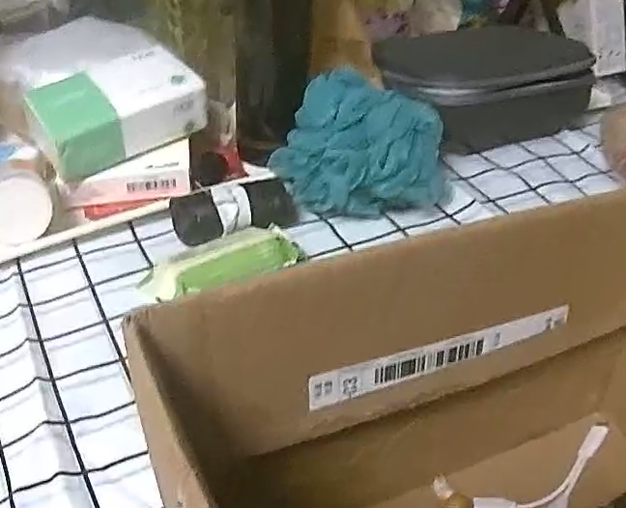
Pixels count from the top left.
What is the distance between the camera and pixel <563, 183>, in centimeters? It's 61.7 centimeters away.
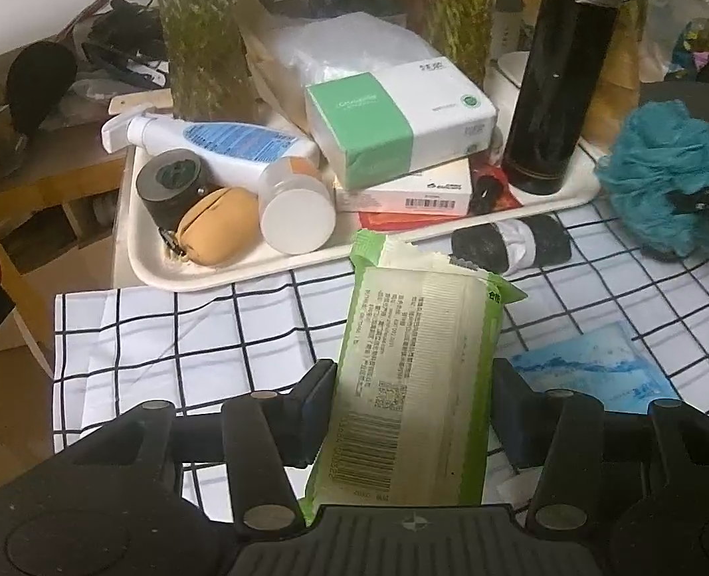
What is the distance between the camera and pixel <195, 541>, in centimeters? It's 5.7 centimeters away.
